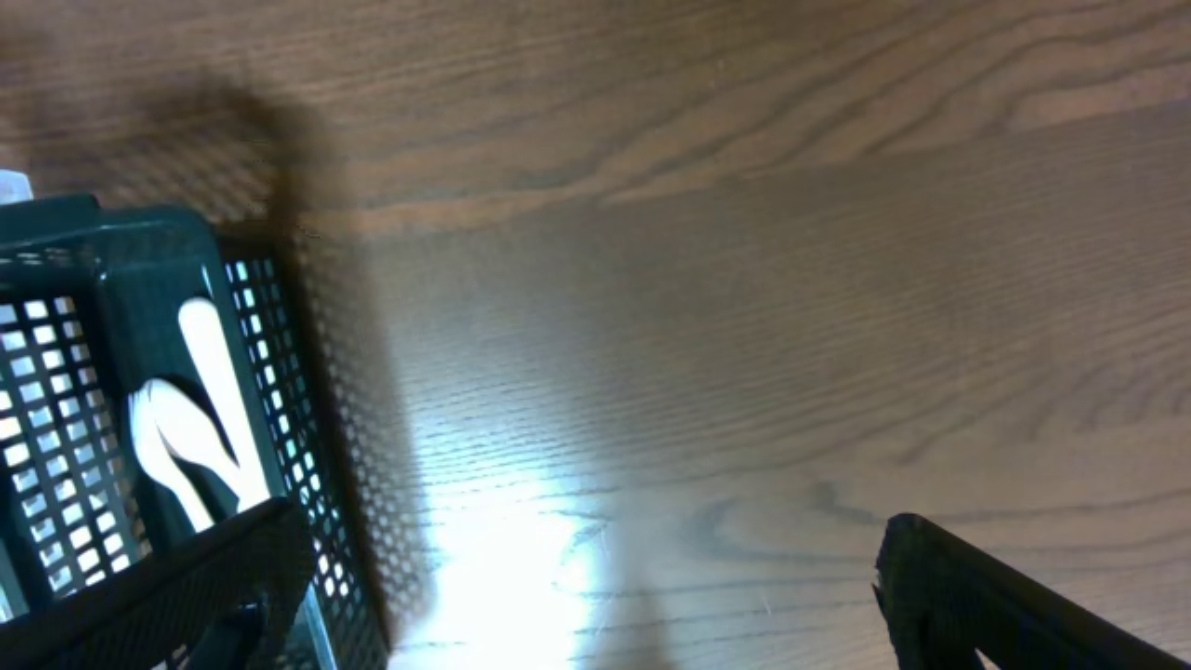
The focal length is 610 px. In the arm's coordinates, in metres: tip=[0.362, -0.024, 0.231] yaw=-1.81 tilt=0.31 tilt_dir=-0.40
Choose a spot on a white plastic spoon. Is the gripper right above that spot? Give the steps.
White plastic spoon: at (159, 466)
Going straight down, the gripper lands at: (570, 339)
Error right in the picture ≈ -0.225 m
Error up in the picture ≈ -0.068 m
Picture right, in the arm's axes = (cos(yaw), sin(yaw)) = (cos(-1.81), sin(-1.81)) = (-0.237, -0.972)
Picture up, in the arm's axes = (-sin(yaw), cos(yaw)) = (0.972, -0.237)
Move = error right × picture right + error up × picture up = -0.225 × (-0.237, -0.972) + (-0.068) × (0.972, -0.237) = (-0.013, 0.235) m
Target = tip + move = (0.362, -0.024) + (-0.013, 0.235) = (0.349, 0.211) m
Length of the move = √((-0.013)² + 0.235²) = 0.235 m
Lined up (within 0.02 m)? 0.235 ≥ 0.02, so no
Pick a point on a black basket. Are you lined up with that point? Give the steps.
Black basket: at (101, 268)
Going straight down, the gripper lands at: (570, 339)
Error right in the picture ≈ -0.244 m
Error up in the picture ≈ 0.039 m
Picture right, in the arm's axes = (cos(yaw), sin(yaw)) = (cos(-1.81), sin(-1.81)) = (-0.237, -0.972)
Picture up, in the arm's axes = (-sin(yaw), cos(yaw)) = (0.972, -0.237)
Move = error right × picture right + error up × picture up = -0.244 × (-0.237, -0.972) + 0.039 × (0.972, -0.237) = (0.096, 0.228) m
Target = tip + move = (0.362, -0.024) + (0.096, 0.228) = (0.458, 0.204) m
Length of the move = √(0.096² + 0.228²) = 0.247 m
Lined up (within 0.02 m)? 0.247 ≥ 0.02, so no
